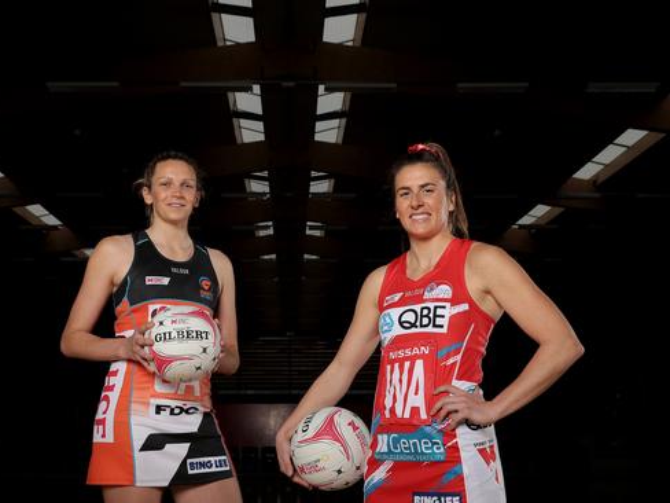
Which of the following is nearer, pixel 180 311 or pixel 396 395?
pixel 396 395

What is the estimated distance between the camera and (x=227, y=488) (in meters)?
2.80

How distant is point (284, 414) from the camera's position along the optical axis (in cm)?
1925

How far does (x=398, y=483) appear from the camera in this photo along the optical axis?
6.97 feet

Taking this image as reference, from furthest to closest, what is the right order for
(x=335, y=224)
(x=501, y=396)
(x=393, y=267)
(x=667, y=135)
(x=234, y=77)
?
(x=335, y=224) → (x=667, y=135) → (x=234, y=77) → (x=393, y=267) → (x=501, y=396)

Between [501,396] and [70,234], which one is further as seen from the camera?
[70,234]

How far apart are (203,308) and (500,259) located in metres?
1.07

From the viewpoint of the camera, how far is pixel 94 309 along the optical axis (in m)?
2.82

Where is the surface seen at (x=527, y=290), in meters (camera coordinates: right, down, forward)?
(0.46, 0.09, 2.12)

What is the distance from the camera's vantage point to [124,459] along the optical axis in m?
2.64

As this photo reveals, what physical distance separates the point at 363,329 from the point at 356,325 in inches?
1.1

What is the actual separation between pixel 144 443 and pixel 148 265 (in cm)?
56

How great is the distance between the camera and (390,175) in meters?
2.52

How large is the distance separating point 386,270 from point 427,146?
366 millimetres

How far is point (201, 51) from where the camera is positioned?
10.9 metres

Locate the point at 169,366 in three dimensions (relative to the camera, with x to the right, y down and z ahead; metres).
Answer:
(-0.49, 0.34, 2.58)

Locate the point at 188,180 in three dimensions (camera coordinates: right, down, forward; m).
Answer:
(-0.49, -0.24, 2.91)

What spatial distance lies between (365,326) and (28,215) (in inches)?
702

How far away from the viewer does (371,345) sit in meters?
2.62

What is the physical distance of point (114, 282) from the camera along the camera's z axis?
2.84 m

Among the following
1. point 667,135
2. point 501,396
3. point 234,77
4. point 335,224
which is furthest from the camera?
point 335,224

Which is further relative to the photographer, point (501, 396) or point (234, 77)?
point (234, 77)

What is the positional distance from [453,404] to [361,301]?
0.62m
